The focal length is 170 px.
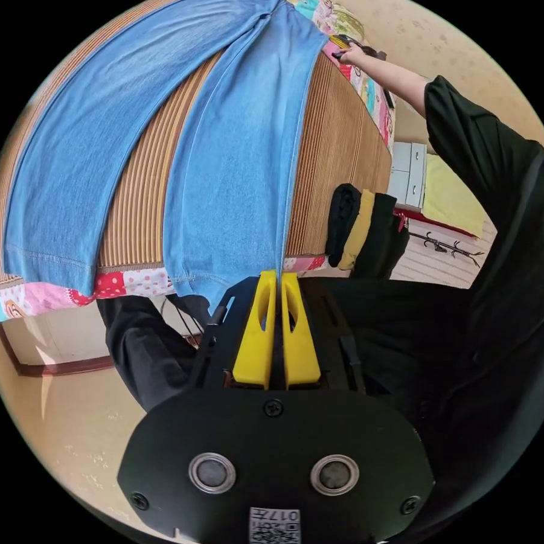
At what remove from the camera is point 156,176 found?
176mm

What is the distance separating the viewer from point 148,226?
0.632ft

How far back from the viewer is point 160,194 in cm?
18.9

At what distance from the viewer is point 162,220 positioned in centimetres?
20.3

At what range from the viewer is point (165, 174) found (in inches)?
7.19
